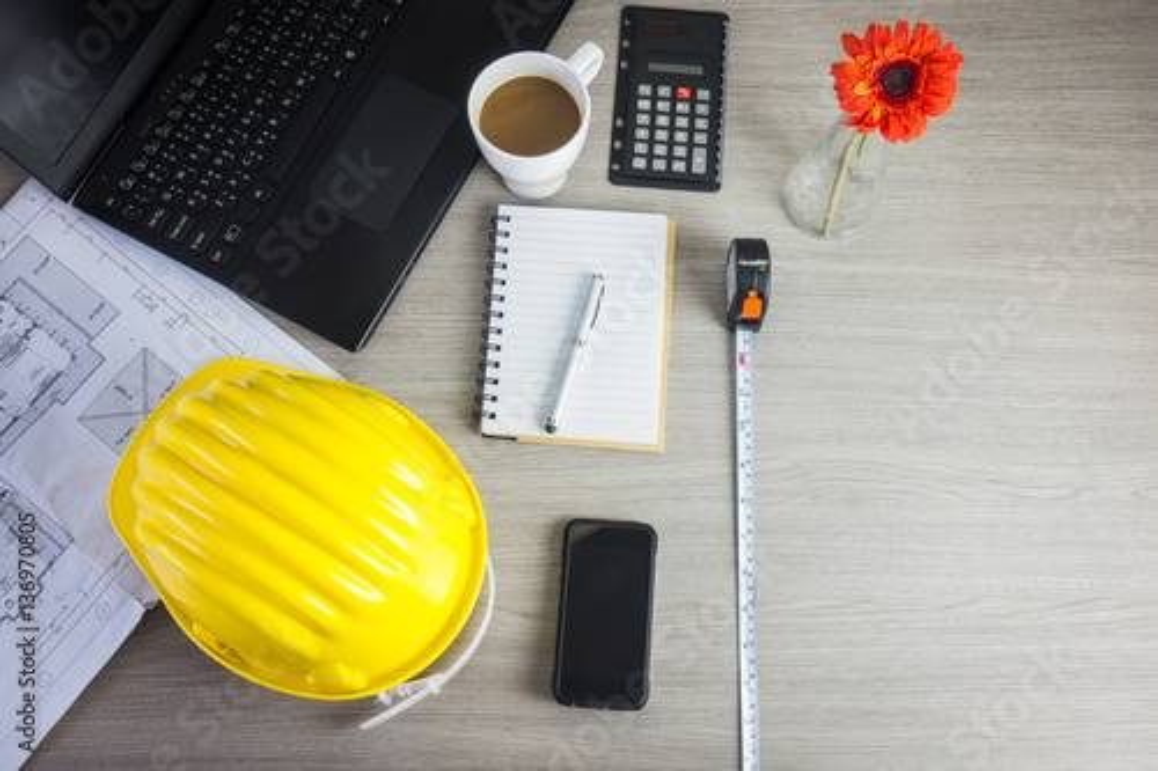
the spiral notebook camera depth:
80.9 cm
the yellow hard hat physical width:
20.3 cm
front-most of the white ballpoint pen, the yellow hard hat:
the yellow hard hat
